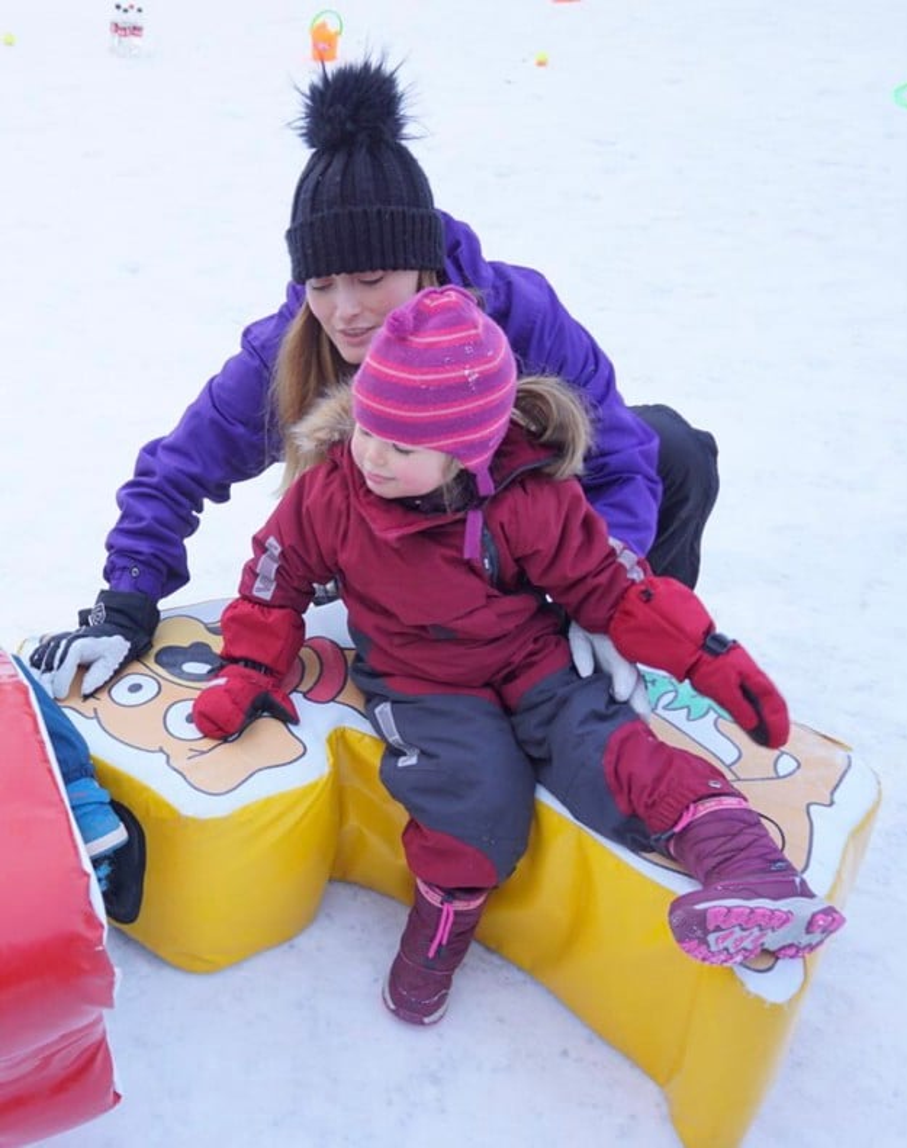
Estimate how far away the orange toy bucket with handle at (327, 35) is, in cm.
639.1
